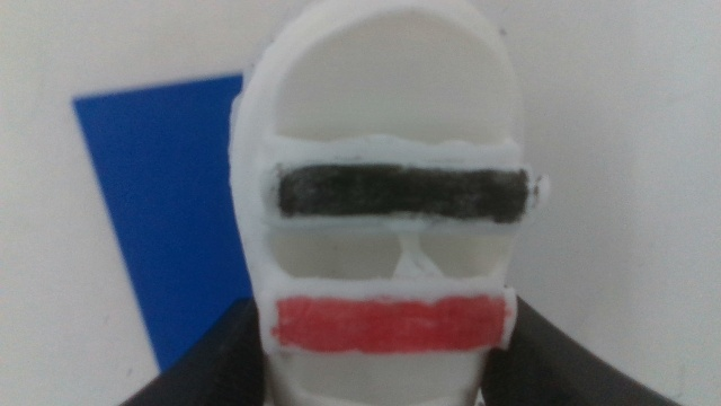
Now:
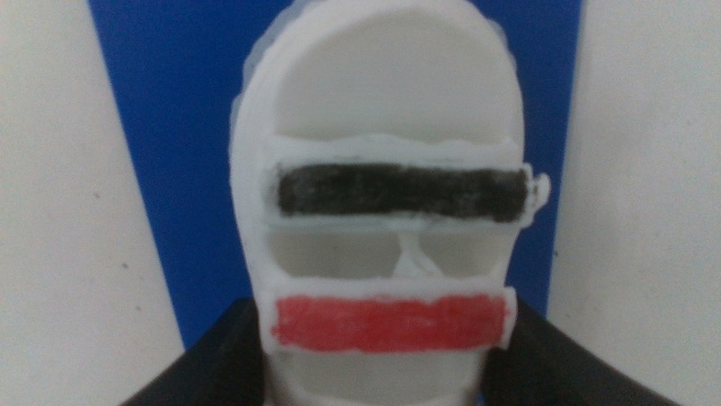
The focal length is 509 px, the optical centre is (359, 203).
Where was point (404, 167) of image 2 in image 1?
moved
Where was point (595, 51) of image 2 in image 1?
hidden
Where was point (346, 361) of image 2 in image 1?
moved
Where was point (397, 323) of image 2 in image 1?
moved
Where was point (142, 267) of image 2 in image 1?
[142, 375]
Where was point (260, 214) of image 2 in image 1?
on the gripper
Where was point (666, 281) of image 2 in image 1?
hidden
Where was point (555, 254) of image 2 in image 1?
hidden
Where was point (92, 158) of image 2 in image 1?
[102, 292]
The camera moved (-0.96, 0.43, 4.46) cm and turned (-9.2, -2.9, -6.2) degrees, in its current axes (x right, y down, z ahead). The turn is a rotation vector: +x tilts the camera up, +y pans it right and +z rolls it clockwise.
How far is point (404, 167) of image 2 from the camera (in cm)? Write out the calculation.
Match in image 1: it moved, so can't triangulate
Estimated depth: about 8.0 cm
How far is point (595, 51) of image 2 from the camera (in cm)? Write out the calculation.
Match in image 1: hidden, so can't triangulate
Estimated depth: about 12.7 cm
